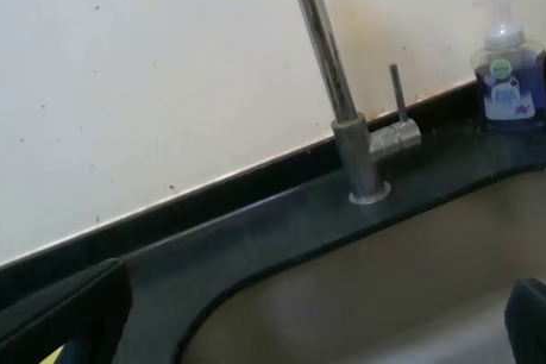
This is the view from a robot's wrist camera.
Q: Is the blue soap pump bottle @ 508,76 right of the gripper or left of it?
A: right
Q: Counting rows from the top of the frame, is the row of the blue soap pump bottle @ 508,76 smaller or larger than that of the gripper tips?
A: smaller
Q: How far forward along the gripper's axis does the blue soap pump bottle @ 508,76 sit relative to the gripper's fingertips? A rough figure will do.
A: 38 cm
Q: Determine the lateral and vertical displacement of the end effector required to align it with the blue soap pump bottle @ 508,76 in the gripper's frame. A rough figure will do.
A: right: 22 cm, down: 6 cm
